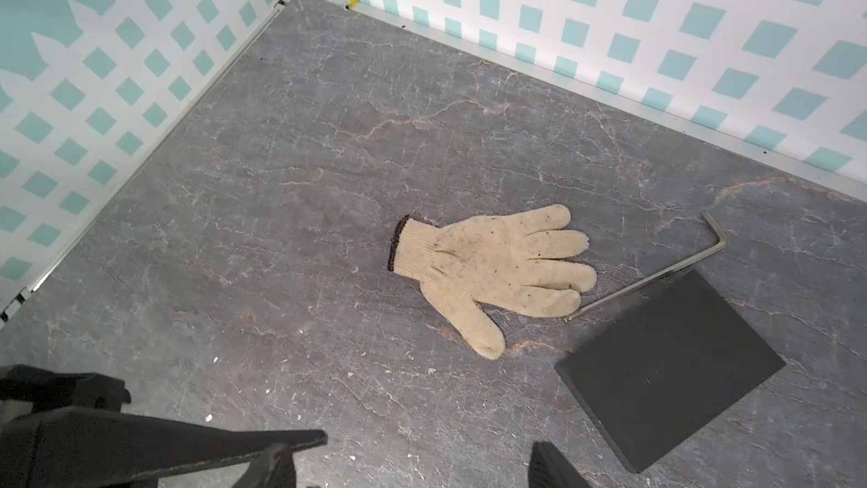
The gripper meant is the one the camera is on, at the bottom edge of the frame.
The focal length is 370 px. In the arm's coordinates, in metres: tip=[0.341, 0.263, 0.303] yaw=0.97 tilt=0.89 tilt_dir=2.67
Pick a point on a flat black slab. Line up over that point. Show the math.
Flat black slab: at (672, 367)
Where the gripper would land: (453, 442)
Offset right in the image: about 0.198 m
Offset up in the image: about 0.057 m
Image right, in the arm's axes = (cos(yaw), sin(yaw)) = (cos(0.97), sin(0.97)) = (0.565, 0.825)
Image up, in the arm's axes = (-sin(yaw), cos(yaw)) = (-0.825, 0.565)
Move = offset right * image right + offset up * image up = 0.198 * (0.565, 0.825) + 0.057 * (-0.825, 0.565) = (0.065, 0.196) m
Target = tip + move = (0.341, 0.263) + (0.065, 0.196) = (0.406, 0.459) m
Length of the move = sqrt(0.065^2 + 0.196^2) = 0.206 m
Lined up to begin with (within 0.02 m)? 0.206 >= 0.02, so no
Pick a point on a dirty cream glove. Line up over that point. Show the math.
Dirty cream glove: at (491, 265)
Where the gripper would land: (453, 442)
Offset right in the image: about 0.051 m
Offset up in the image: about 0.167 m
Image right, in the arm's axes = (cos(yaw), sin(yaw)) = (cos(0.97), sin(0.97)) = (0.565, 0.825)
Image up, in the arm's axes = (-sin(yaw), cos(yaw)) = (-0.825, 0.565)
Move = offset right * image right + offset up * image up = 0.051 * (0.565, 0.825) + 0.167 * (-0.825, 0.565) = (-0.109, 0.136) m
Target = tip + move = (0.341, 0.263) + (-0.109, 0.136) = (0.232, 0.399) m
Length of the move = sqrt((-0.109)^2 + 0.136^2) = 0.174 m
Lined up to begin with (within 0.02 m)? 0.174 >= 0.02, so no
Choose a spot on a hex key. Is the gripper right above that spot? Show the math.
Hex key: at (649, 279)
Where the gripper would land: (453, 442)
Offset right in the image: about 0.207 m
Offset up in the image: about 0.142 m
Image right, in the arm's axes = (cos(yaw), sin(yaw)) = (cos(0.97), sin(0.97)) = (0.565, 0.825)
Image up, in the arm's axes = (-sin(yaw), cos(yaw)) = (-0.825, 0.565)
Move = offset right * image right + offset up * image up = 0.207 * (0.565, 0.825) + 0.142 * (-0.825, 0.565) = (0.000, 0.251) m
Target = tip + move = (0.341, 0.263) + (0.000, 0.251) = (0.341, 0.514) m
Length of the move = sqrt(0.000^2 + 0.251^2) = 0.251 m
Lined up (within 0.02 m)? 0.251 >= 0.02, so no
